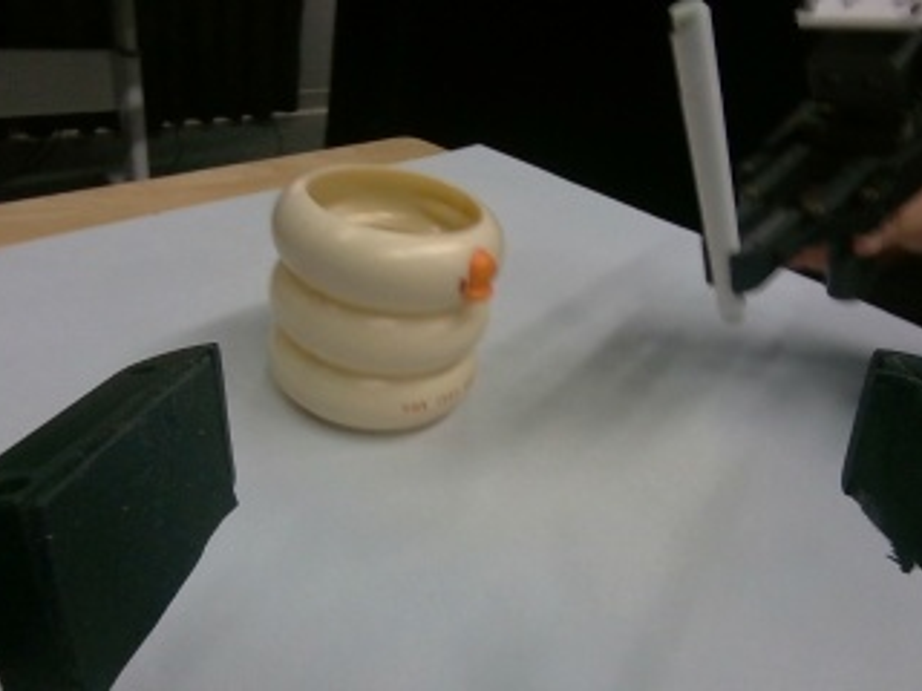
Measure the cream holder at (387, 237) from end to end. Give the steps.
Real size ≈ 12.9 cm
Edge pixels: (381, 430), (387, 168)
Apparent size = √((387 − 381)² + (430 − 168)²) = 262 px
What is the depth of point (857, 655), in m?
0.249
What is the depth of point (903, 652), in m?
0.255
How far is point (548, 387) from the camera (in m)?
0.357
